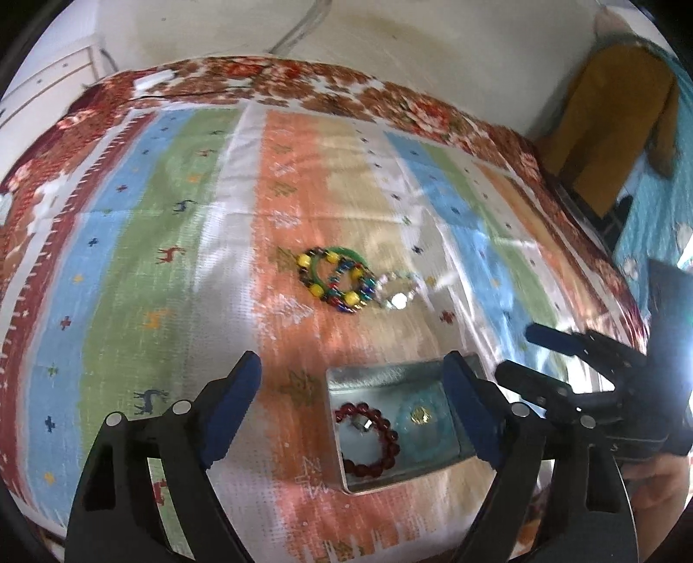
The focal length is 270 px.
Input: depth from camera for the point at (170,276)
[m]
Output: 0.237
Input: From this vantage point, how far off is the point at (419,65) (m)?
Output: 0.753
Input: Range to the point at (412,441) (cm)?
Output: 21.8
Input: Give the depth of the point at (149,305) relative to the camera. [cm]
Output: 21.2
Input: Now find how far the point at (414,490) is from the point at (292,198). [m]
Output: 0.393
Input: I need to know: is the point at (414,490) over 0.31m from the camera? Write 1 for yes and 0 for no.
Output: 0
